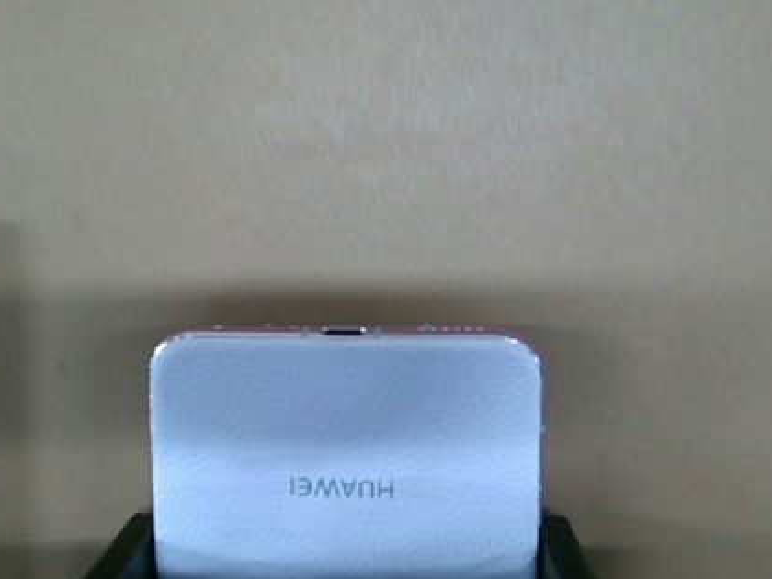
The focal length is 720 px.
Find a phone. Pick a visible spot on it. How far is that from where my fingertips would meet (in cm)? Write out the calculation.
Where the fingertips would meet: pixel (348, 540), depth ≈ 16.4 cm
Phone: pixel (344, 473), depth ≈ 13.1 cm
Ahead = object depth - fingertip depth = 13.1 - 16.4 = -3.3 cm
Right of the fingertips ≈ 0.1 cm
Down from the fingertips ≈ -2.5 cm
Straight-line distance = sqrt(ahead^2 + right^2 + down^2) = sqrt((-3.3)^2 + 0.1^2 + (-2.5)^2) = 4.1 cm
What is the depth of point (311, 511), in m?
0.132
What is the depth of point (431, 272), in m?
0.148
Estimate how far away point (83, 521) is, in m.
0.153
